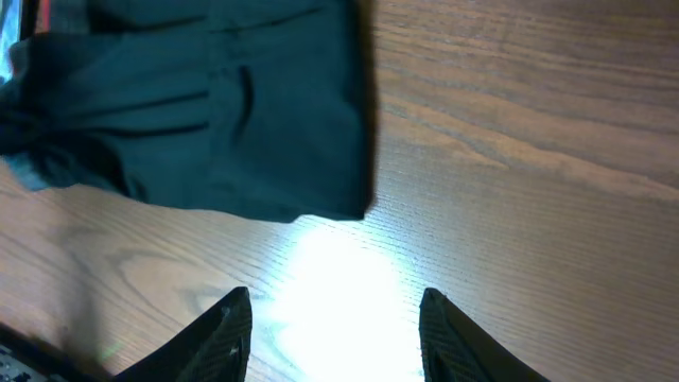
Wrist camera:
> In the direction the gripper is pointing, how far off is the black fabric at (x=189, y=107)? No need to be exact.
about 26 cm
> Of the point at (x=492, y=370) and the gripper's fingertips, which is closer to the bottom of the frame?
the point at (x=492, y=370)
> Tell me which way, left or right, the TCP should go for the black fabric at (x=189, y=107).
left
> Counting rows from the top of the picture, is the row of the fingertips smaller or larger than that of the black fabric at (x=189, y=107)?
larger
